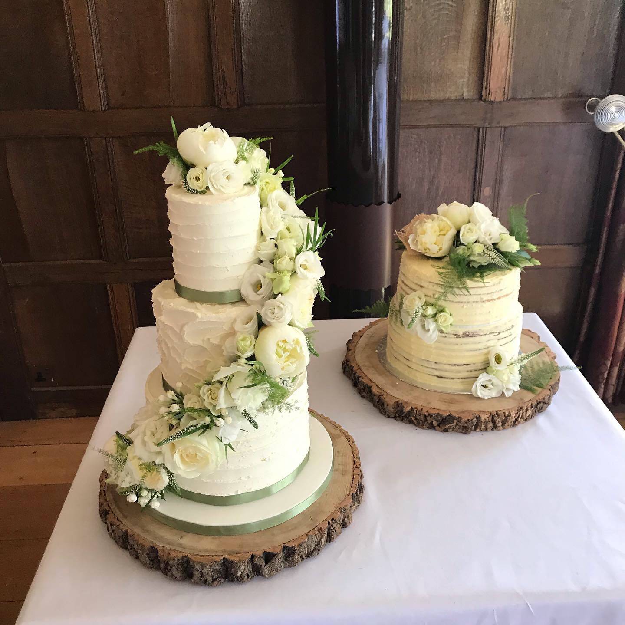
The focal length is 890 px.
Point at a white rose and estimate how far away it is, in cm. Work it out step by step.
Location: (194, 455)
Opposite edges: (165, 461), (222, 450)
Size in pixels = √((222 - 165)² + (461 - 450)²) = 58 px
Actual size ≈ 8.5 cm
Distance = focal length × actual size / size in pixels = 890 × 8.5 / 58 = 130.4 cm
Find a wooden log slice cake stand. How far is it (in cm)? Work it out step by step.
Location: (241, 547)
Opposite edges: (130, 553), (361, 501)
Size in pixels = √((361 - 130)² + (553 - 501)²) = 237 px
Actual size ≈ 35.2 cm
Distance = focal length × actual size / size in pixels = 890 × 35.2 / 237 = 132.2 cm
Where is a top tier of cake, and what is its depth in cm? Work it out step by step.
Location: (213, 237)
Opposite edges: (207, 290), (218, 195)
Size in pixels = √((218 - 207)² + (290 - 195)²) = 96 px
Actual size ≈ 14.1 cm
Distance = focal length × actual size / size in pixels = 890 × 14.1 / 96 = 130.7 cm
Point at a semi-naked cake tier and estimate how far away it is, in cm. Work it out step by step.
Location: (465, 333)
Opposite edges: (393, 370), (520, 281)
Size in pixels = √((520 - 393)² + (370 - 281)²) = 155 px
Actual size ≈ 29.1 cm
Distance = focal length × actual size / size in pixels = 890 × 29.1 / 155 = 167.1 cm
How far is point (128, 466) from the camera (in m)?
1.337
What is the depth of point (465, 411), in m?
1.618
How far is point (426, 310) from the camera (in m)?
1.630
